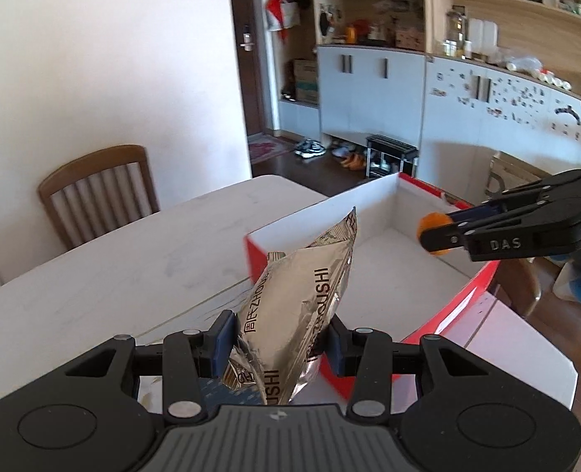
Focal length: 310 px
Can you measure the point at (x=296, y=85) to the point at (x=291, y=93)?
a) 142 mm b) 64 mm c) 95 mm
a)
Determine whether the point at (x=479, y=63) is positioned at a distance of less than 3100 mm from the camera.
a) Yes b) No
a)
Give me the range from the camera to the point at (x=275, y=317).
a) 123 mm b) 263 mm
a)
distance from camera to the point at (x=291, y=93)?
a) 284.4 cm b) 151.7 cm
a)
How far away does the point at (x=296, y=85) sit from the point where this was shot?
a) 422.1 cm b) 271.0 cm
b)
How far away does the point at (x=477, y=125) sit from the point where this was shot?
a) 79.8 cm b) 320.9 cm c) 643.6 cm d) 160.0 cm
d)
